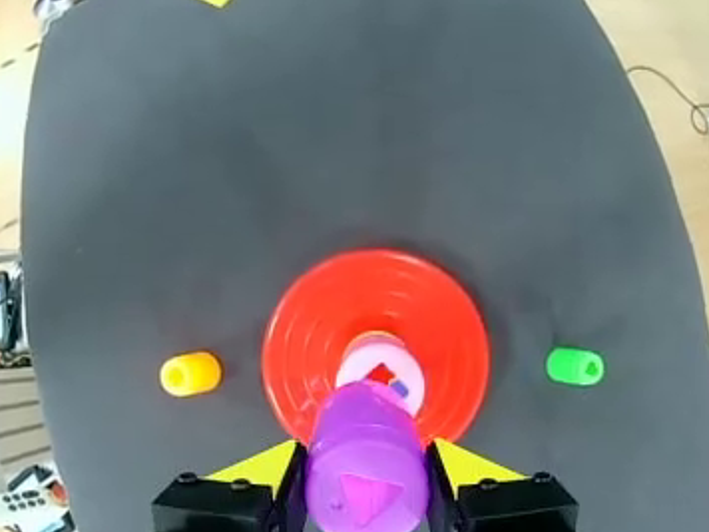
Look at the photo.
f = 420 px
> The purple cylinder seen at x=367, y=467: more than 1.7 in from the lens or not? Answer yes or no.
Yes.
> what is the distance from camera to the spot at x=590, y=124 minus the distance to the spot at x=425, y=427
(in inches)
2.3
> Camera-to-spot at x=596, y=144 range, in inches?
13.5
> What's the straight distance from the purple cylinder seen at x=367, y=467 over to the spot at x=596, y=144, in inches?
14.9
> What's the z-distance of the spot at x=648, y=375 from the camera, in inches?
12.1
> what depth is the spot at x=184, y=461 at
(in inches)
12.4
